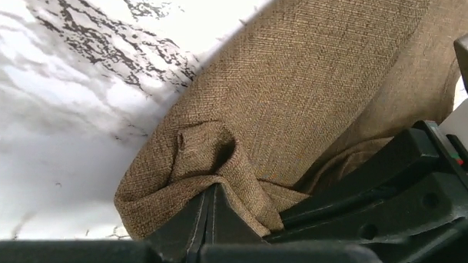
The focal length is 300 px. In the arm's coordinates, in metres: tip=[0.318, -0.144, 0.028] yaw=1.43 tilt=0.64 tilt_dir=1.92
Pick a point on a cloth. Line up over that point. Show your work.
Cloth: at (322, 79)
Going straight down, the gripper lands at: (199, 177)
Gap right in the picture ≈ 0.062 m
Gap up in the picture ≈ 0.045 m
Picture right, in the arm's axes = (cos(yaw), sin(yaw)) = (cos(1.43), sin(1.43)) = (0.140, 0.990)
Picture up, in the arm's axes = (-sin(yaw), cos(yaw)) = (-0.990, 0.140)
Move = gap right × picture right + gap up × picture up = 0.062 × (0.140, 0.990) + 0.045 × (-0.990, 0.140) = (-0.036, 0.068) m
New position = tip + move = (0.318, -0.144) + (-0.036, 0.068) = (0.282, -0.076) m
Length of the move = √((-0.036)² + 0.068²) = 0.077 m
Lined up before the move (within 0.02 m)? 0.077 ≥ 0.02, so no
